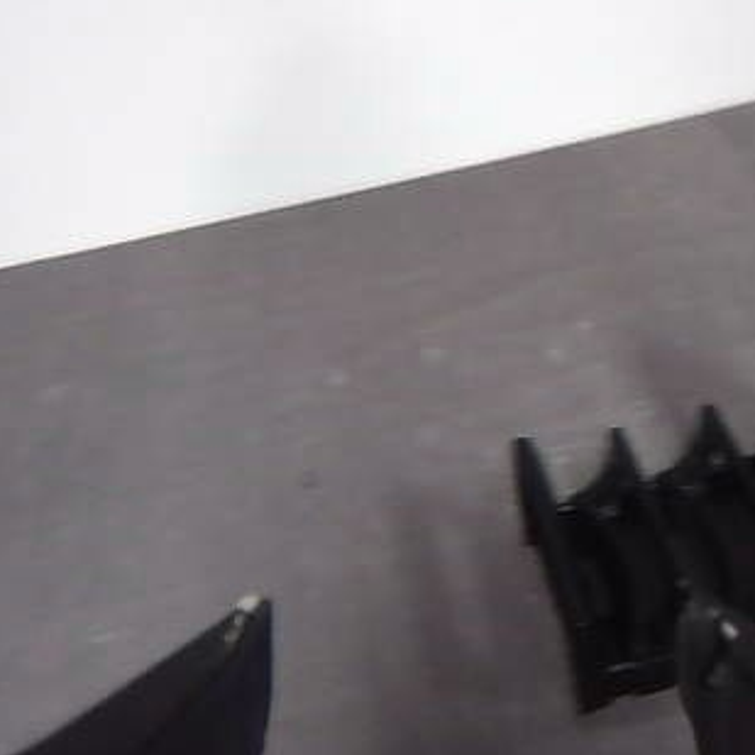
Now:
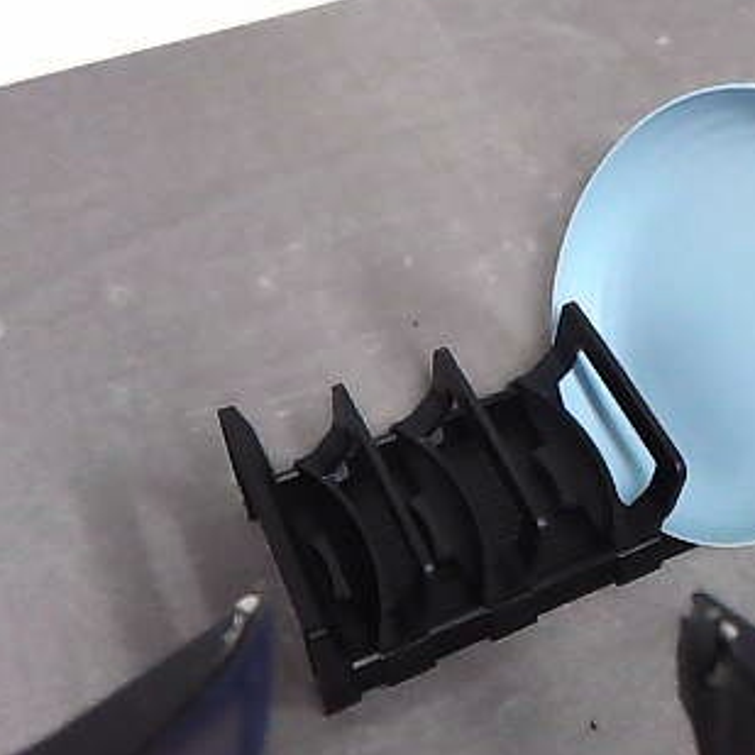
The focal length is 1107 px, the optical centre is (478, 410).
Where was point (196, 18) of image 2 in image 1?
[515, 140]
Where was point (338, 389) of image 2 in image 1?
[613, 432]
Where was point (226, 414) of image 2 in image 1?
[516, 443]
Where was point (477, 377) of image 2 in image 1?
[737, 440]
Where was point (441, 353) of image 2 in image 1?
[706, 409]
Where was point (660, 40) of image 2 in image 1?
out of view
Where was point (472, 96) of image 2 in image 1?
[751, 208]
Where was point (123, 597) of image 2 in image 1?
[418, 595]
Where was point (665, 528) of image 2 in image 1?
out of view
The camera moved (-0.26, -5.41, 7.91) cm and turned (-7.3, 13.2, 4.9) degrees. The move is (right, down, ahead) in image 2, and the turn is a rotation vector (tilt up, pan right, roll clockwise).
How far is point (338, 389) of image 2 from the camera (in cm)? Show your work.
Same point in image 1: (613, 432)
Lens distortion: small
Without the rotation = (613, 432) rotated by (7.3, -13.2, -4.9) degrees = (352, 289)
Shift in y = 289 − 389 = -100 px
Pixels from centre = 289 − 410 = -121 px
Depth = (focal length × move down − pixels from centre × move ahead) ÷ shift = (1107 × (-5.41) − (-121) × 7.91) ÷ (-100) = (-5988.87 − (-957.11)) ÷ (-100) = -5031.76 ÷ (-100) = 50.3 cm
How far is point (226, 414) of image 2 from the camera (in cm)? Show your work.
Same point in image 1: (516, 443)
Lens distortion: small
Without the rotation = (516, 443) rotated by (7.3, -13.2, -4.9) degrees = (254, 308)
Shift in y = 308 − 414 = -106 px
Pixels from centre = 308 − 410 = -102 px
Depth = (focal length × move down − pixels from centre × move ahead) ÷ shift = (1107 × (-5.41) − (-102) × 7.91) ÷ (-106) = (-5988.87 − (-806.82)) ÷ (-106) = -5182.05 ÷ (-106) = 48.9 cm
